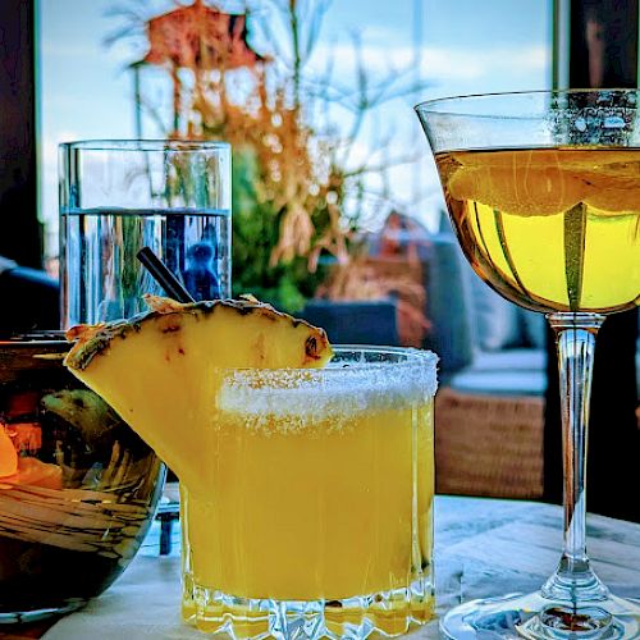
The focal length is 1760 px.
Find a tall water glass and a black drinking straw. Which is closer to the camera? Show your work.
Tall water glass: pixel (141, 218), depth ~ 71.4 cm
Black drinking straw: pixel (163, 275), depth ~ 62.6 cm
Depths: 62.6 < 71.4
Closer to the camera: black drinking straw
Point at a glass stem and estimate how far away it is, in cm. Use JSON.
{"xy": [574, 453], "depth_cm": 59.4}
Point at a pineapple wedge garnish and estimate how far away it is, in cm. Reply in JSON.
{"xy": [187, 368], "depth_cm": 56.1}
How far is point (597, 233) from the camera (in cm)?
57.3
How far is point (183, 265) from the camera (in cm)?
71.0
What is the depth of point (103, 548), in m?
0.589
